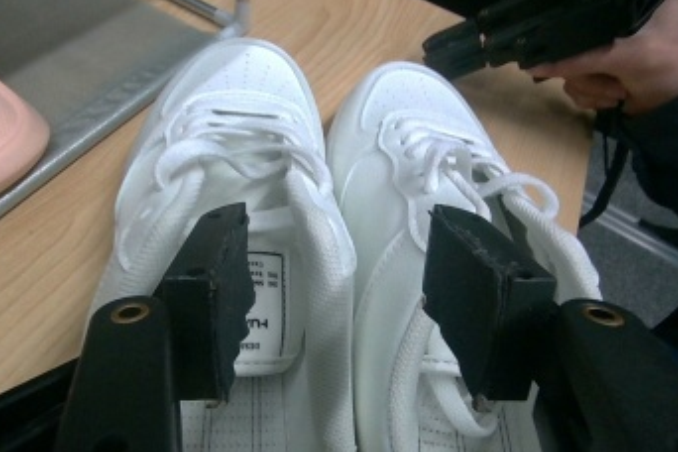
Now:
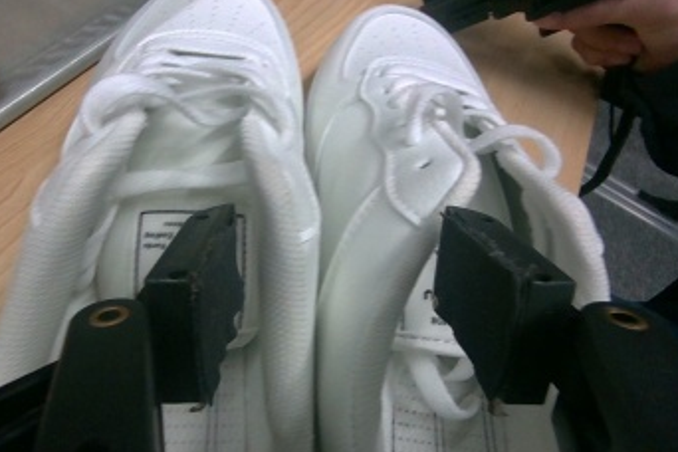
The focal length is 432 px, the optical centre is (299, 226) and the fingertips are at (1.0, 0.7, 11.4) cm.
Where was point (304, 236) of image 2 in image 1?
[346, 274]
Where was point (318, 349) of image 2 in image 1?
[355, 371]
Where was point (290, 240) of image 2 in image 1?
[335, 277]
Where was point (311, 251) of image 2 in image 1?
[349, 286]
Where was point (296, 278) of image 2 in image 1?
[338, 309]
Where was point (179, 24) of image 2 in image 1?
[217, 85]
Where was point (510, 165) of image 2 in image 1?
[515, 208]
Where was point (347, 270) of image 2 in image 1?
[379, 302]
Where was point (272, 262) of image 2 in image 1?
[320, 296]
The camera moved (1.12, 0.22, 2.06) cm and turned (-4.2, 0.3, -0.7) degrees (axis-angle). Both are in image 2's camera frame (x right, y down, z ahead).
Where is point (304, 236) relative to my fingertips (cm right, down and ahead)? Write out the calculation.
Match in image 1: (346, 274)
Lens distortion: small
Corrected for the turn = (346, 274) rotated by (4.2, -0.3, 0.7) degrees = (343, 243)
Parallax in x = 343 - 304 = 39 px
Pixels from centre = 343 - 299 = 44 px
Depth = (focal length * move right - pixels from centre * move ahead) / parallax = (432 * 1.12 - 44 * 2.06) / 39 = (483.84 - 90.64) / 39 = 393.2 / 39 = 10.1 cm
Right of the camera = (x - centre x) * depth / focal length = (304 - 299) * 10.1 / 432 = 0.1 cm
Down from the camera = (y - centre y) * depth / focal length = (236 - 226) * 10.1 / 432 = 0.2 cm
Offset = (right, down, depth) - fingertips = (0.1, 0.2, 10.1) - (1.0, 0.7, 11.4) = (-0.9, -0.5, -1.3) cm
Between the fingers? yes
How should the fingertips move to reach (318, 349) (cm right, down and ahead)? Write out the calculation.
Match in image 1: (355, 371)
Lens distortion: small
Corrected for the turn = (355, 371) rotated by (4.2, -0.3, 0.7) degrees = (350, 337)
Parallax in x = 350 - 318 = 32 px
Pixels from centre = 350 - 299 = 51 px
Depth = (focal length * move right - pixels from centre * move ahead) / parallax = (432 * 1.12 - 51 * 2.06) / 32 = (483.84 - 105.06) / 32 = 378.78 / 32 = 11.8 cm
Right of the camera = (x - centre x) * depth / focal length = (318 - 299) * 11.8 / 432 = 0.5 cm
Down from the camera = (y - centre y) * depth / focal length = (349 - 226) * 11.8 / 432 = 3.4 cm
Offset = (right, down, depth) - fingertips = (0.5, 3.4, 11.8) - (1.0, 0.7, 11.4) = (-0.5, 2.7, 0.4) cm
Between the fingers? no
